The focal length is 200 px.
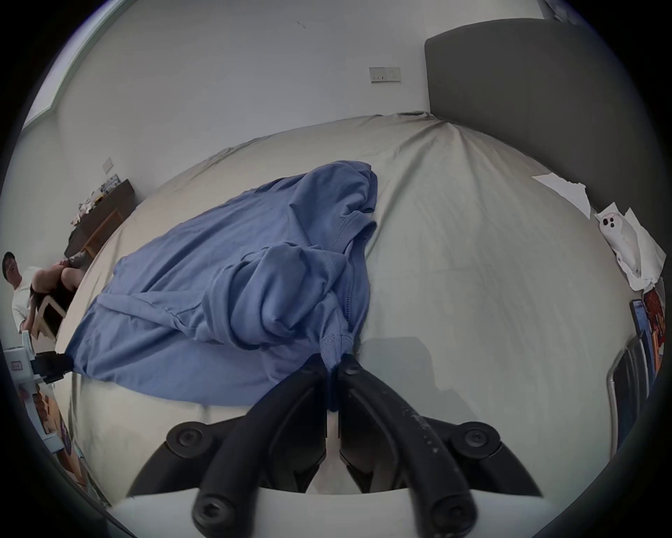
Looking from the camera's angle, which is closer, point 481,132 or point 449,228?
point 449,228

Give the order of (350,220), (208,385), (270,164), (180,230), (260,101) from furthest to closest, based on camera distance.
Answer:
(260,101) > (270,164) > (180,230) > (350,220) > (208,385)

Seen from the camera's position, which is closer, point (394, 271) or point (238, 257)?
point (394, 271)

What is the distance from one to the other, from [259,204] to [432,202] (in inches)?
9.99

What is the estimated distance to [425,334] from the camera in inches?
5.16

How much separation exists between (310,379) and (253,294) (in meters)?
0.070

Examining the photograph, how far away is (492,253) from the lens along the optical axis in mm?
164

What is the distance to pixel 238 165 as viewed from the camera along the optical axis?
0.573 meters

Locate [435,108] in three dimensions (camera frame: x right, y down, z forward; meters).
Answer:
(0.542, -0.878, 0.758)

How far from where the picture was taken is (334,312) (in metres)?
0.129

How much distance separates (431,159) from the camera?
1.097 feet

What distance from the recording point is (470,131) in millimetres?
522

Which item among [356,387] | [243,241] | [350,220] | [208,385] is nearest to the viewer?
[356,387]

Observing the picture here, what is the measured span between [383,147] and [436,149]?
0.129 meters

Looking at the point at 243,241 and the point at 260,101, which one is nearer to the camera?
the point at 243,241

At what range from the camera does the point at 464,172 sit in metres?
0.281

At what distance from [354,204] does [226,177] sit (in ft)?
1.609

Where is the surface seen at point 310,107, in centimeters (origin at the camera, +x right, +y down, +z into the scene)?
(-14.2, -90.3, 86.3)

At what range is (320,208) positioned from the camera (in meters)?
0.223

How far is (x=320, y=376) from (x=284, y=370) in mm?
54

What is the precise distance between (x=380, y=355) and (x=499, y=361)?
0.093 metres

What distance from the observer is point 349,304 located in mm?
145

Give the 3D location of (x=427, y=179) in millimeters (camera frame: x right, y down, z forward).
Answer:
(147, -145, 277)
